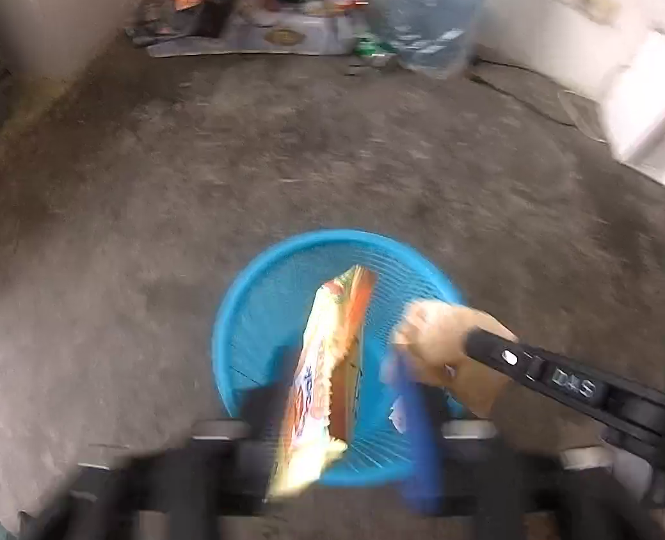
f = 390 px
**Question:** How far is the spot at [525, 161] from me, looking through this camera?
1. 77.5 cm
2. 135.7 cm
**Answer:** 1. 77.5 cm

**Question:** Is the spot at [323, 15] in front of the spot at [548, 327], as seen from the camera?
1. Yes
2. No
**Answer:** 2. No

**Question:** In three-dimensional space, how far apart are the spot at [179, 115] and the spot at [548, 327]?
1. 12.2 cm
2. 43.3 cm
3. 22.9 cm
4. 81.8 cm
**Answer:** 4. 81.8 cm

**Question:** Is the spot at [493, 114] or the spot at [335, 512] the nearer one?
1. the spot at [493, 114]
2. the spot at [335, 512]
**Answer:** 2. the spot at [335, 512]

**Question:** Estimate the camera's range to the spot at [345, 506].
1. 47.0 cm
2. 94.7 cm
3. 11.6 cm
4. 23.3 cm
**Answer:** 1. 47.0 cm

